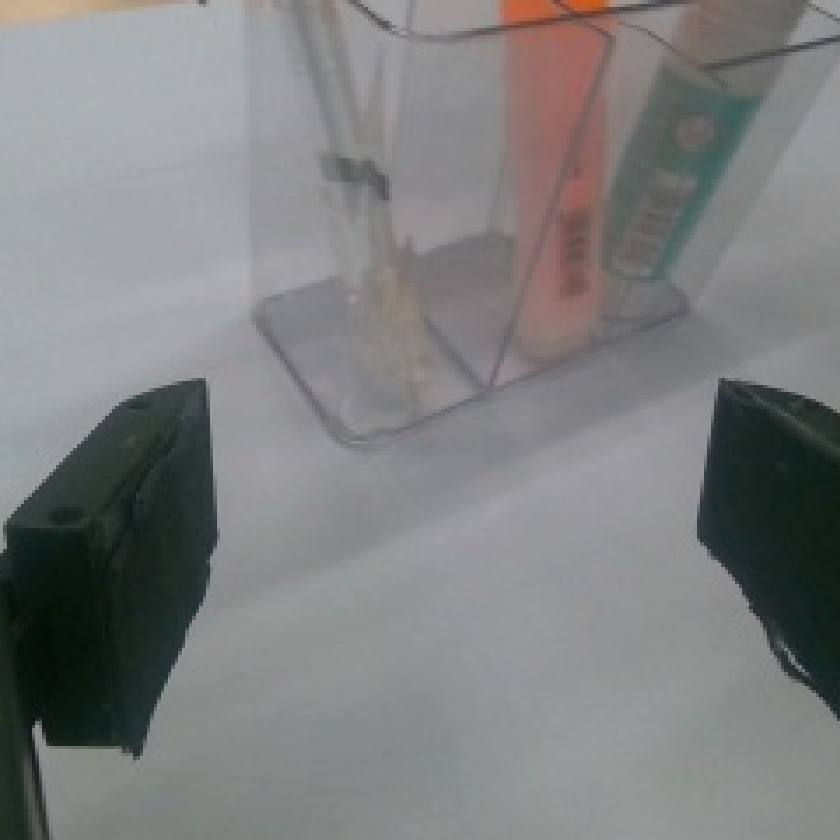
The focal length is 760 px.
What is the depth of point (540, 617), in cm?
16.6
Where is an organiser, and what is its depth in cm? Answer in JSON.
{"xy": [624, 127], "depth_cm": 15.1}
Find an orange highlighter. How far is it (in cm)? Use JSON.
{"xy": [554, 61], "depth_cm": 13.2}
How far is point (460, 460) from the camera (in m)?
0.191
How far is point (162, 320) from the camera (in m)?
0.211
